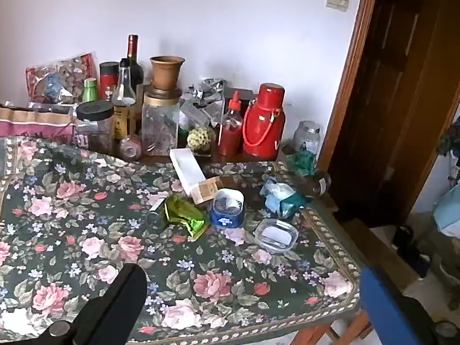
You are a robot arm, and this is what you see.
- straight-line distance the clay pot at (164, 65) to the green foil wrapper at (180, 210): 0.341 m
- more distant: the red flask at (264, 118) or the clay pot: the red flask
- width (the red flask at (264, 118)): 0.101 m
- the red flask at (264, 118) estimated length: 0.189 m
